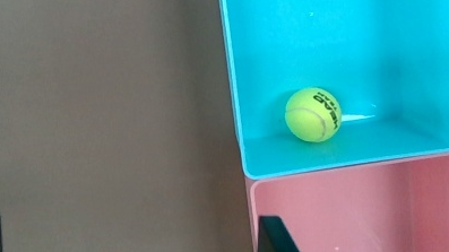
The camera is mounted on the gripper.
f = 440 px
The yellow-green tennis ball: how wide?

Roughly 0.064 m.

